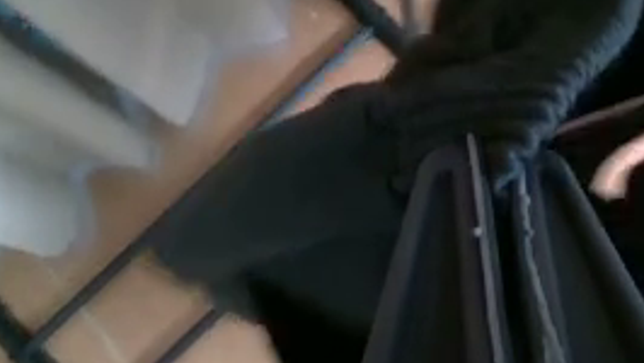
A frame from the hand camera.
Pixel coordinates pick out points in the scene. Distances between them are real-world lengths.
Euclidean distance the spot at pixel (127, 25) to the spot at pixel (110, 100) - 181 millimeters
the spot at pixel (15, 73) to the spot at pixel (141, 325) straight line - 508 millimeters
depth at the spot at pixel (127, 25) - 1021 millimeters
the spot at pixel (10, 52) vs the spot at pixel (243, 117) farther - The spot at pixel (243, 117)
